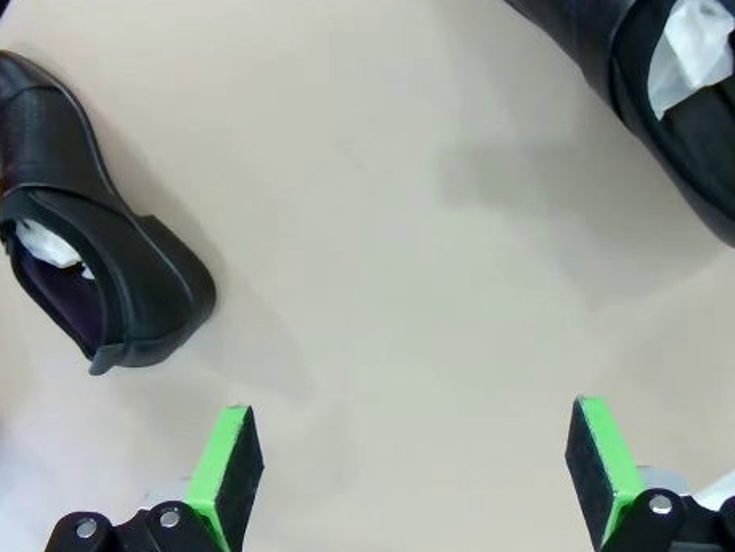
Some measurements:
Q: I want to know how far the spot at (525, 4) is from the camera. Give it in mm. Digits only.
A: 238
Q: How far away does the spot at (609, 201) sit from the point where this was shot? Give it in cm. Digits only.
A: 28.5
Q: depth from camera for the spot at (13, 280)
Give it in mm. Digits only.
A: 442
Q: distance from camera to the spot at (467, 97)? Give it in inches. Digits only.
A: 11.5
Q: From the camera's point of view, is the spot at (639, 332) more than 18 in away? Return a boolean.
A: False
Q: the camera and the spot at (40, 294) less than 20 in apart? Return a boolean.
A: True
